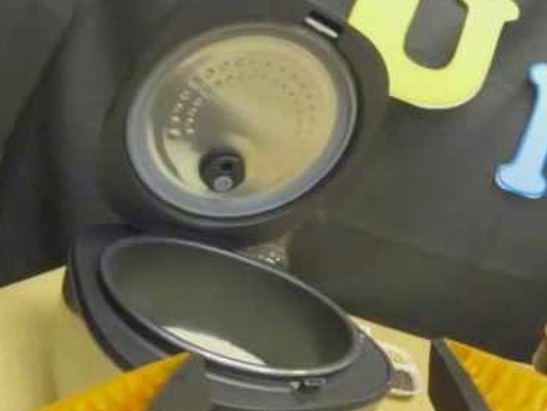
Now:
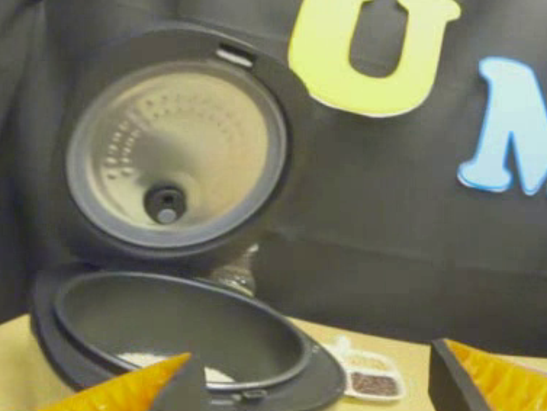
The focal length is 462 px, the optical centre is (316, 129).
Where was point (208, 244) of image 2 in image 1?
[256, 218]
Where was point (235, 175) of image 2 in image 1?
[298, 148]
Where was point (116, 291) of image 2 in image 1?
[162, 258]
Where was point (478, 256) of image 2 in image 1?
[502, 258]
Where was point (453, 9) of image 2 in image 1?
[512, 10]
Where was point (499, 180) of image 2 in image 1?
[535, 187]
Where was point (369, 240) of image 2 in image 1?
[399, 230]
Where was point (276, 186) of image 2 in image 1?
[335, 165]
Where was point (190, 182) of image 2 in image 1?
[251, 151]
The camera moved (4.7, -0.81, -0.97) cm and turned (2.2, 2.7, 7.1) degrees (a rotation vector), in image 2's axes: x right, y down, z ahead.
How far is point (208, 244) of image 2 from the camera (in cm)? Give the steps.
Same point in image 1: (256, 218)
Lens distortion: too large to triangulate
Estimated depth ≈ 48.2 cm
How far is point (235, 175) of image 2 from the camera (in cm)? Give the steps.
Same point in image 1: (298, 148)
Lens distortion: too large to triangulate
Estimated depth ≈ 48.1 cm
